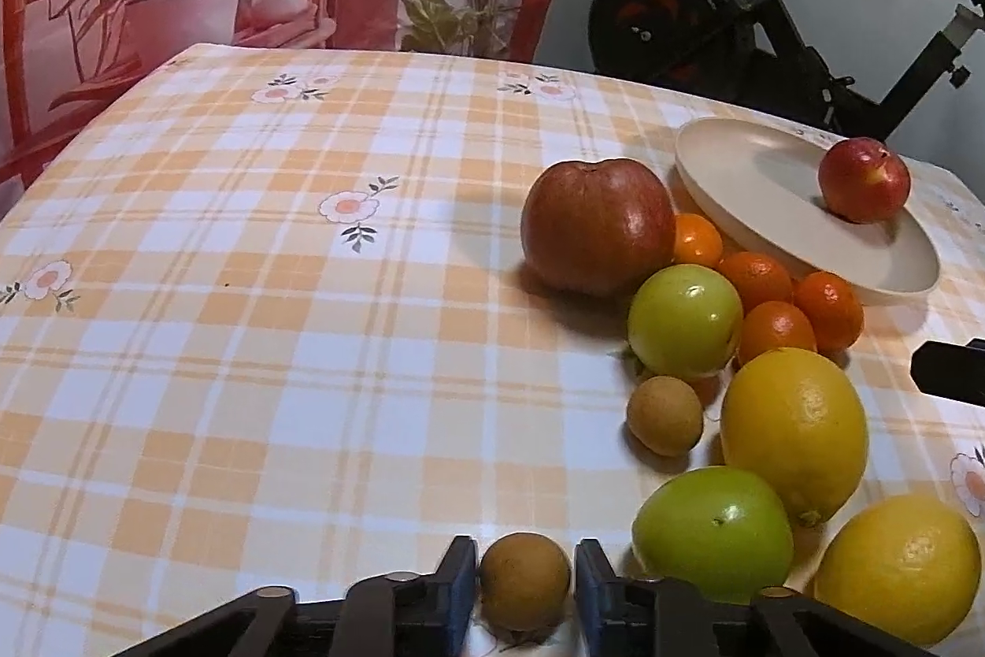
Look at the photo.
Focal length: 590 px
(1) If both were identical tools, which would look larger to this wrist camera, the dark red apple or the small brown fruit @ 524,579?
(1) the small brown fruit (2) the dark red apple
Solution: (1) the small brown fruit
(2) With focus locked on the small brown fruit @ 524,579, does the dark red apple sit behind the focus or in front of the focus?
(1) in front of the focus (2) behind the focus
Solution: (2) behind the focus
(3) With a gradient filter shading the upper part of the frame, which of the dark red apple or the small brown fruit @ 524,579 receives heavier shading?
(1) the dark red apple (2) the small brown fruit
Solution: (1) the dark red apple
